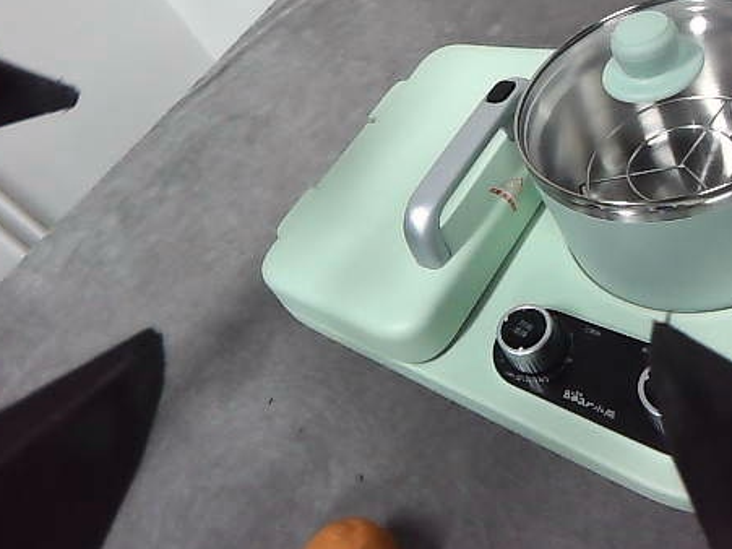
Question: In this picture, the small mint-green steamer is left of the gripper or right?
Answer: right

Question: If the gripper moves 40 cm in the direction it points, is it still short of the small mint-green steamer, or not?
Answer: No

